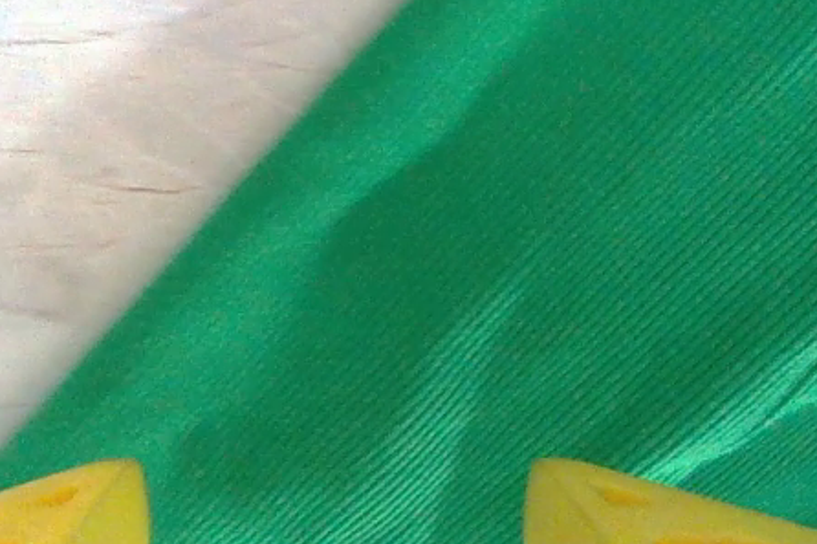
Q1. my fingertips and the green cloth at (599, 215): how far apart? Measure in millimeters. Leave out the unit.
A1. 58

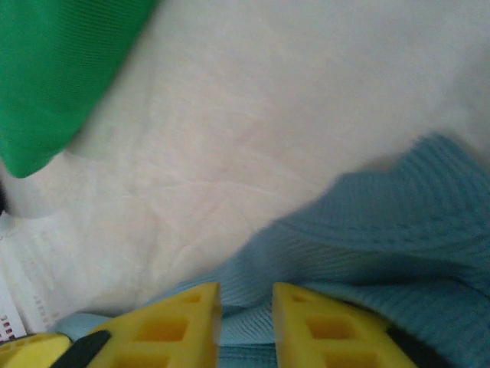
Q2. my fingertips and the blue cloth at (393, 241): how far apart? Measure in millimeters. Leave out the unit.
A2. 46

